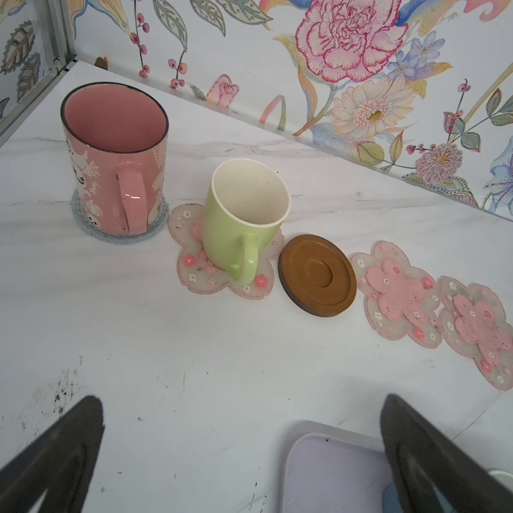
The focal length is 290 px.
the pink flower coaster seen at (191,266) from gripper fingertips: 254 millimetres
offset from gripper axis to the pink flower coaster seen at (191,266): 56 millimetres left, 81 millimetres down
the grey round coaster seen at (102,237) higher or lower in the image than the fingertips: Higher
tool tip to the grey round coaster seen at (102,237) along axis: 234 millimetres
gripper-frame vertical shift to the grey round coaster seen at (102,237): 45 millimetres down
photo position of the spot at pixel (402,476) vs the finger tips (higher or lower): Lower
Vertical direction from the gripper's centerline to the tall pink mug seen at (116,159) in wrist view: Up
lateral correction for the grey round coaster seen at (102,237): Left
